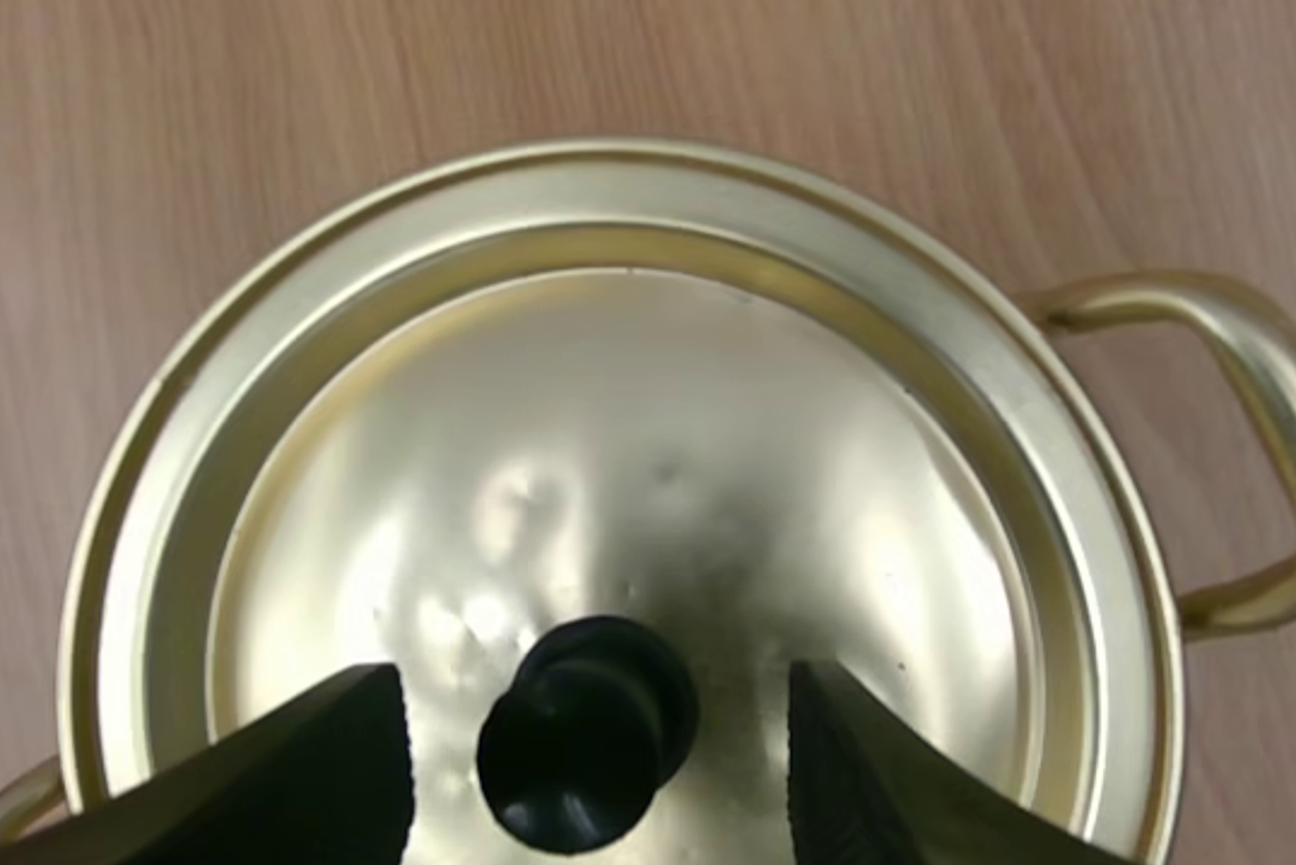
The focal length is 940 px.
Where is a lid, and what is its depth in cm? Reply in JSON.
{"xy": [668, 386], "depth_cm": 14.9}
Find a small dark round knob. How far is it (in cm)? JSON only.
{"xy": [593, 726], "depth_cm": 10.9}
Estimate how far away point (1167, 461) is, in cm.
20.3
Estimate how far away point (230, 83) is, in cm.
21.7
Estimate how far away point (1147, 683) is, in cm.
13.7
